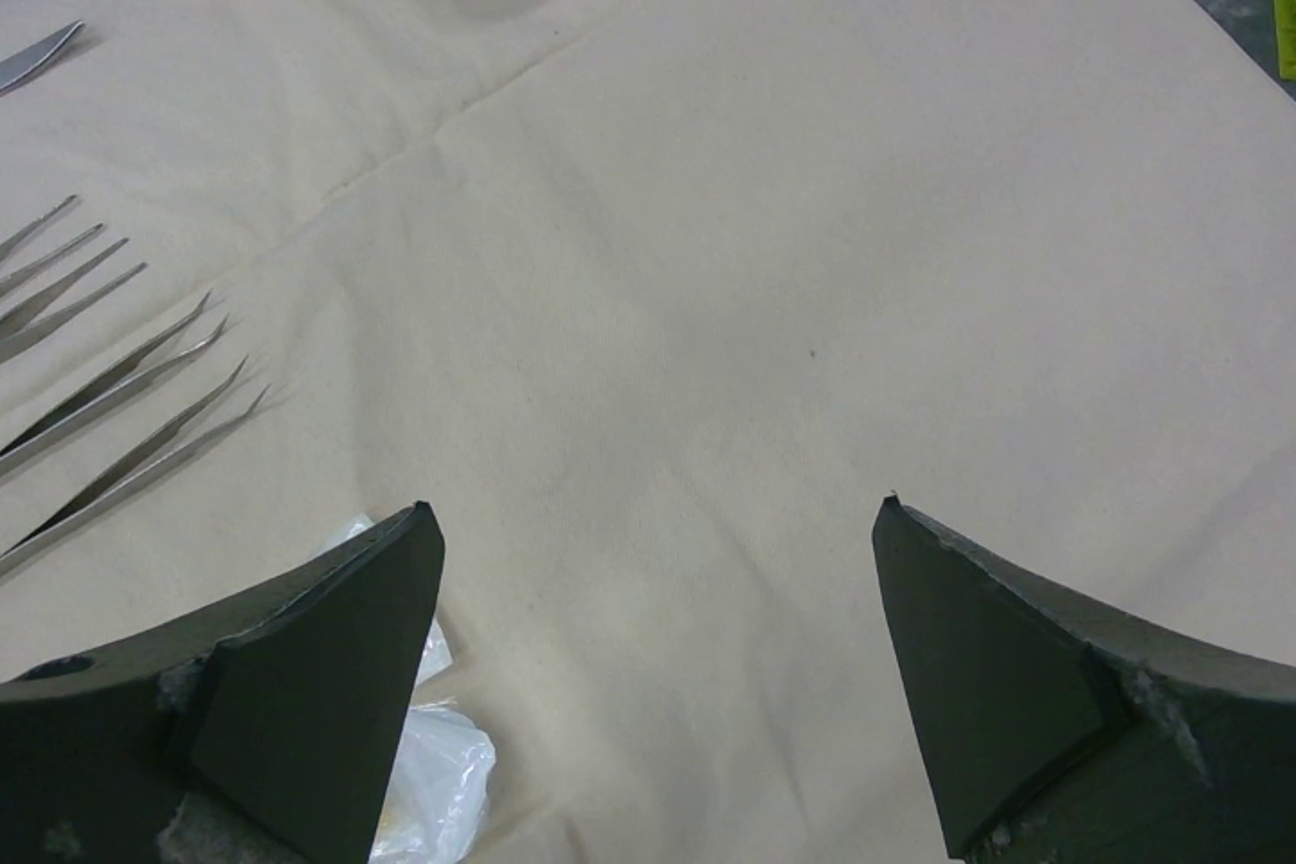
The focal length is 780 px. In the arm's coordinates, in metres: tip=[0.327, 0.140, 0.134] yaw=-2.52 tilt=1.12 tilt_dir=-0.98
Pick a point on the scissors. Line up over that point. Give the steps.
Scissors: pixel (35, 63)
Where the gripper would land: (633, 566)
Error right in the picture ~ -0.232 m
Error up in the picture ~ 0.188 m
Picture right, in the arm's axes = (cos(yaw), sin(yaw)) = (cos(-2.52), sin(-2.52)) = (-0.813, -0.582)
Picture up, in the arm's axes = (-sin(yaw), cos(yaw)) = (0.582, -0.813)
Move = error right * picture right + error up * picture up = -0.232 * (-0.813, -0.582) + 0.188 * (0.582, -0.813) = (0.298, -0.018) m
Target = tip + move = (0.327, 0.140) + (0.298, -0.018) = (0.625, 0.122) m
Distance to move = sqrt(0.298**2 + (-0.018)**2) = 0.299 m
Lined up already (within 0.02 m)? 0.299 >= 0.02, so no
